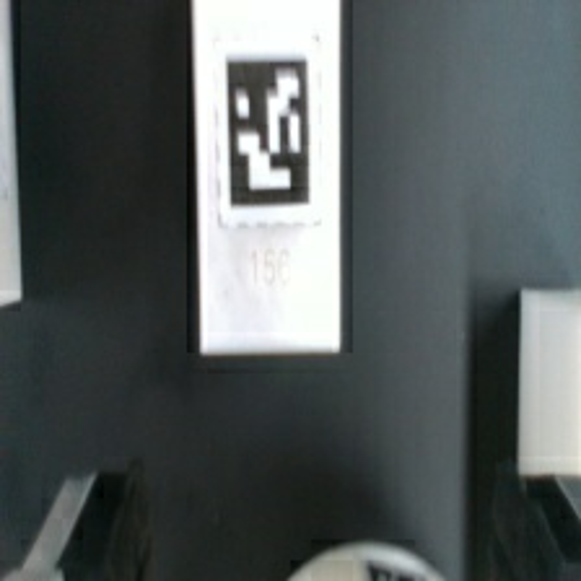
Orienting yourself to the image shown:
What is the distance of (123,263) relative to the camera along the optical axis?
5.27 inches

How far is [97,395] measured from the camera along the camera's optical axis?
5.33 inches

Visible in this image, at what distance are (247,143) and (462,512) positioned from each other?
104mm

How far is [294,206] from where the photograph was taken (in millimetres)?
100

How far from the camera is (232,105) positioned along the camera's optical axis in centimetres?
9.9

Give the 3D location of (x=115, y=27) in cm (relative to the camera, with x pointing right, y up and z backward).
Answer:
(-5.7, 4.6, -13.0)

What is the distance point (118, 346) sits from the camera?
13.5 centimetres

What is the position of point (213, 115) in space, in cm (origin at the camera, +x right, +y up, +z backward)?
(-1.9, 2.3, -9.9)

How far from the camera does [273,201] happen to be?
10.0 centimetres

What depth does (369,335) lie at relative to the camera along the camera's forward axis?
13.9cm

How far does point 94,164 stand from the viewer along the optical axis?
13.2 cm

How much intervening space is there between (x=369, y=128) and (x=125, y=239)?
0.08 meters

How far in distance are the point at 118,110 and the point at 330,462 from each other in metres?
0.10

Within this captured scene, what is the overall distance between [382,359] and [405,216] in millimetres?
28

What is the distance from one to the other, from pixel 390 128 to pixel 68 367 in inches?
4.51

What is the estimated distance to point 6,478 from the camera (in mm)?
135

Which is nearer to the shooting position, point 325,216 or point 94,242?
point 325,216

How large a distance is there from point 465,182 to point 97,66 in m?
0.12

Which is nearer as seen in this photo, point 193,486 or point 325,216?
point 325,216

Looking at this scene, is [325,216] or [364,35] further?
[364,35]

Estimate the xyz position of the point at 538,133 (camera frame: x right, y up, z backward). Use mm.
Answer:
(82, 29, -138)
